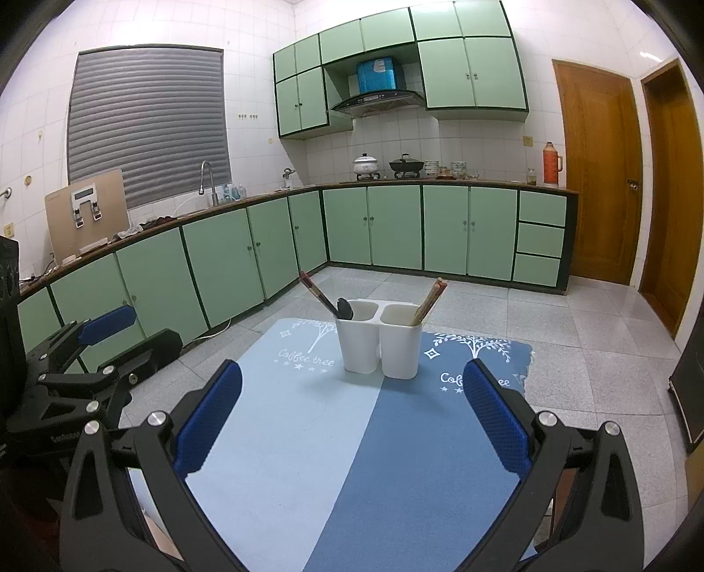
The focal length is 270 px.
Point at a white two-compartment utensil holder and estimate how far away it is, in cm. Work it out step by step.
Location: (377, 330)
Edge pixels: (338, 334), (419, 342)
Apparent size = sqrt((419 - 338)^2 + (342 - 334)^2) = 81 px
Real size ≈ 14.1 cm
Depth = focal length * real size / apparent size = 270 * 14.1 / 81 = 47.0 cm
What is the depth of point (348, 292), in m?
2.030
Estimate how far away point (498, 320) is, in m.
1.471
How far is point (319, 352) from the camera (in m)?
0.564
